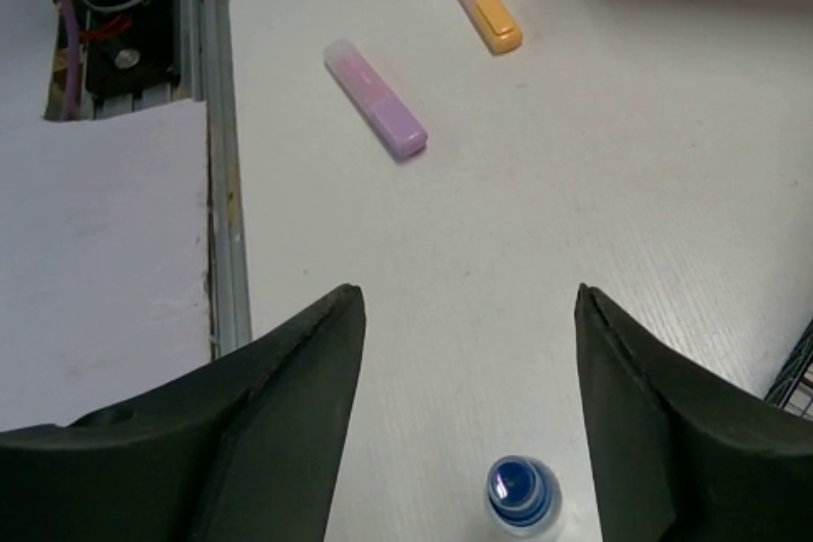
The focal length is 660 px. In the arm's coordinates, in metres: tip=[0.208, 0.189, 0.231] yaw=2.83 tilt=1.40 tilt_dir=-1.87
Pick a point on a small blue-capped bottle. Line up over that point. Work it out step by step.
Small blue-capped bottle: at (521, 492)
Spot straight below the gripper: (518, 468)
Error right in the image ≈ 0.007 m
Error up in the image ≈ -0.027 m
Image right, in the arm's axes = (cos(yaw), sin(yaw)) = (cos(2.83), sin(2.83)) = (-0.952, 0.307)
Image up, in the arm's axes = (-sin(yaw), cos(yaw)) = (-0.307, -0.952)
Move = error right × image right + error up × image up = 0.007 × (-0.952, 0.307) + (-0.027) × (-0.307, -0.952) = (0.002, 0.028) m
New position = tip + move = (0.208, 0.189) + (0.002, 0.028) = (0.210, 0.217) m
Length of the move = √(0.002² + 0.028²) = 0.028 m
Already lined up (within 0.02 m)? 0.028 ≥ 0.02, so no
